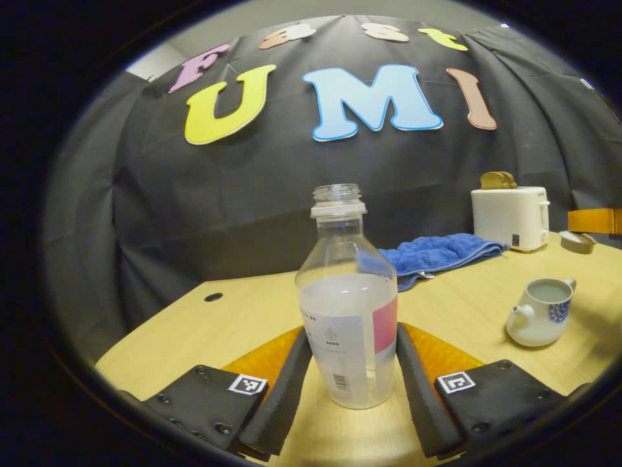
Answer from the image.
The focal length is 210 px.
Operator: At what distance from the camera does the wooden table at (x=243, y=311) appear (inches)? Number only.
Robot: 16.1
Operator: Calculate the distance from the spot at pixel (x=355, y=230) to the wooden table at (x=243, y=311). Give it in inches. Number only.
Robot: 15.8
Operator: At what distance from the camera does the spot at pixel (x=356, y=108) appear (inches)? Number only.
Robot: 17.3
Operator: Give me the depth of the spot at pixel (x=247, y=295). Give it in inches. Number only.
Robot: 19.7
